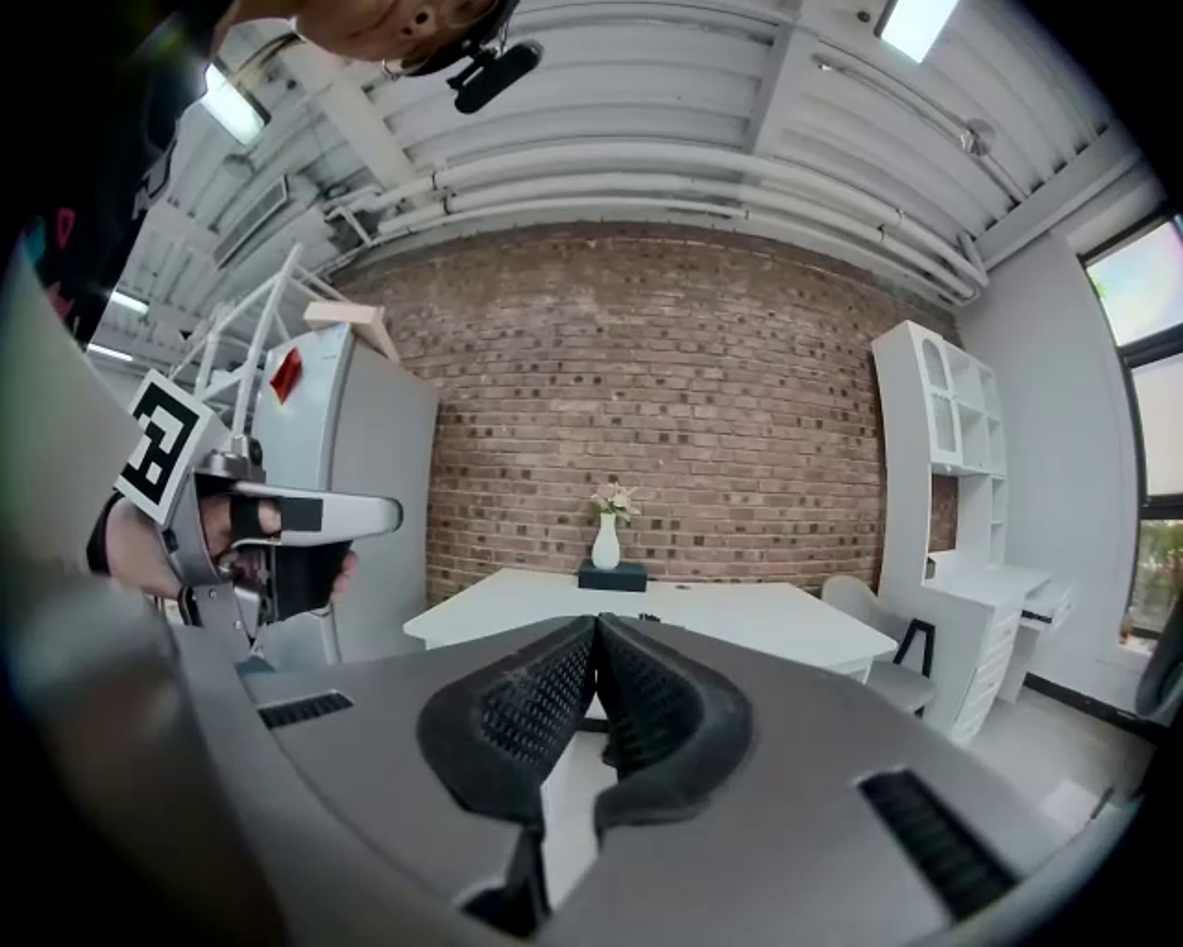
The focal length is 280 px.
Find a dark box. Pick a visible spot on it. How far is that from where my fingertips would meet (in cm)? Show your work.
Where the fingertips would meet: at (578, 610), depth ~ 10.7 cm
Dark box: at (631, 578), depth ~ 97.0 cm
Forward = object depth - fingertip depth = 97.0 - 10.7 = 86.3 cm
Right of the fingertips ~ 13.3 cm
Down from the fingertips ~ 30.3 cm
Distance = sqrt(forward**2 + right**2 + down**2) = sqrt(86.3**2 + 13.3**2 + 30.3**2) = 92.4 cm
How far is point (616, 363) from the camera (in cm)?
119.0
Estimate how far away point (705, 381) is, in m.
1.16
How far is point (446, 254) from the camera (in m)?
1.32
